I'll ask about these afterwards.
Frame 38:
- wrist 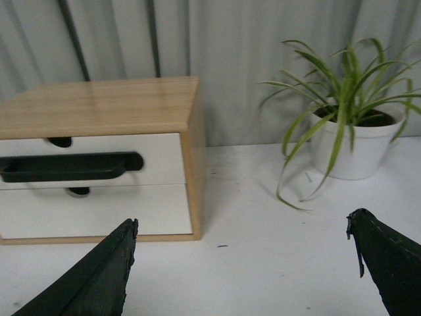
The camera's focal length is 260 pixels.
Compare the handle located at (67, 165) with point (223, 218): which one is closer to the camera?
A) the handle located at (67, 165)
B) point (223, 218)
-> A)
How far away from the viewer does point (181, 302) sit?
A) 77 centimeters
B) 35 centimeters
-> B)
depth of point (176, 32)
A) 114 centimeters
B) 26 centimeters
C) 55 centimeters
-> C)
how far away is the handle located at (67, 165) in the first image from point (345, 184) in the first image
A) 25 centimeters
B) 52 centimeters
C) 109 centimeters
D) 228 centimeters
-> B)
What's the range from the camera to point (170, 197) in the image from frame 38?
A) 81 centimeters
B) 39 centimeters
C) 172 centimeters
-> B)
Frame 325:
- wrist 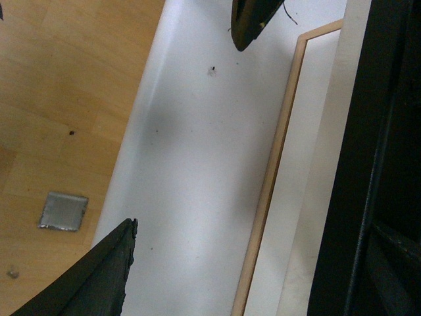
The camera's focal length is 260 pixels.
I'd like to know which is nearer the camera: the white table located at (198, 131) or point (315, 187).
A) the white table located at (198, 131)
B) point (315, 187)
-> B)
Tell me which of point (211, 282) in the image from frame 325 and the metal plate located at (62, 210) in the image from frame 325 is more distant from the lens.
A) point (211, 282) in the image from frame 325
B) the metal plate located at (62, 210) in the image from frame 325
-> B)
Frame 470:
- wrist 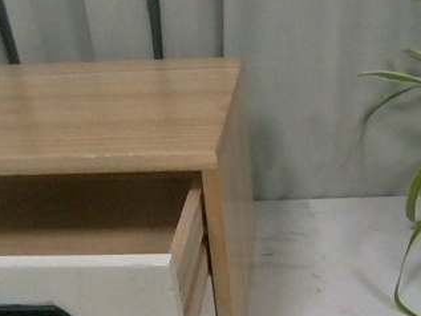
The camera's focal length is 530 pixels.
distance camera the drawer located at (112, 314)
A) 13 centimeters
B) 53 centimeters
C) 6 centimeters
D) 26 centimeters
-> D)
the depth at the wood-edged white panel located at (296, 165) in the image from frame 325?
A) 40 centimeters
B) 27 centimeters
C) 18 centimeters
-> B)
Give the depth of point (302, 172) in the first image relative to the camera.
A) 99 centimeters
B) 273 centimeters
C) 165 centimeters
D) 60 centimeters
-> D)
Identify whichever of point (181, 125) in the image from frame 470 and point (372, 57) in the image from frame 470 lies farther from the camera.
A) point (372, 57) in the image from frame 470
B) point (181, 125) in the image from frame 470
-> A)
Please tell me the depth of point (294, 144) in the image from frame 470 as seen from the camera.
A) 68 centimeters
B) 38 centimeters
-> A)
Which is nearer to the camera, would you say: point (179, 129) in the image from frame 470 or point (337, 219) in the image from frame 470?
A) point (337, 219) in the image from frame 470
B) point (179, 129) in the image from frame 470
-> B)
